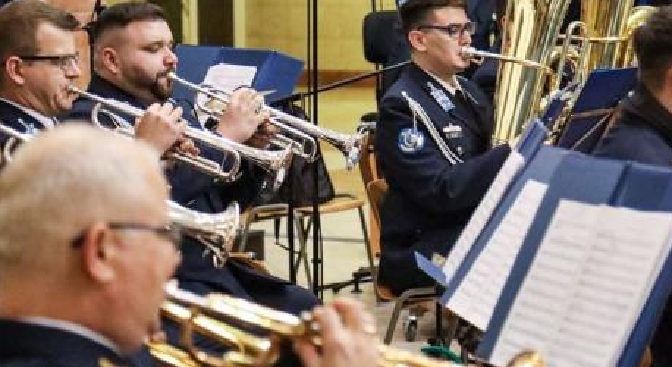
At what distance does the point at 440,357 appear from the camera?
375 centimetres

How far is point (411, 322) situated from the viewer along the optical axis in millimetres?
6668

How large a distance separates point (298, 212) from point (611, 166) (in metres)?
3.72

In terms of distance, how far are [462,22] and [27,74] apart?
161 centimetres

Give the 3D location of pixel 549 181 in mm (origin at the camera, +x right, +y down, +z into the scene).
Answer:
(426, -4, 3206)

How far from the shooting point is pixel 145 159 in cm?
219

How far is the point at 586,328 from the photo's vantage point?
2.81 meters

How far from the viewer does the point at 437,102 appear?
5488 millimetres

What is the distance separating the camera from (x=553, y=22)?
18.2ft

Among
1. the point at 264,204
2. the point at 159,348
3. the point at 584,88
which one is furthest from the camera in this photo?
the point at 264,204

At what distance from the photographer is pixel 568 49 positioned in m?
5.77

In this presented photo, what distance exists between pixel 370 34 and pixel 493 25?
28.2 inches

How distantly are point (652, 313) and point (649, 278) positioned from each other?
0.06 m

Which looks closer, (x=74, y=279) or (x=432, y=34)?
(x=74, y=279)

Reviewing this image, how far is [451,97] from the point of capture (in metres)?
5.53

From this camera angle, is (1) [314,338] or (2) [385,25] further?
(2) [385,25]

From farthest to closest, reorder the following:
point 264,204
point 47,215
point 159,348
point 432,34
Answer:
point 264,204, point 432,34, point 159,348, point 47,215

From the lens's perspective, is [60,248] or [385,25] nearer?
[60,248]

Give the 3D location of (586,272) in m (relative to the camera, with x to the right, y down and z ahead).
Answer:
(0.45, 0.16, 2.88)

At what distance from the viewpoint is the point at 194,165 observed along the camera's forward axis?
4.66 metres

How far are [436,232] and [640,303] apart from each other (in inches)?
104

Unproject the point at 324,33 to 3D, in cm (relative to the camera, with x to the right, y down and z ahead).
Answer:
(-11, -153, 1646)

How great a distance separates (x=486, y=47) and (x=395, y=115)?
6.57 ft
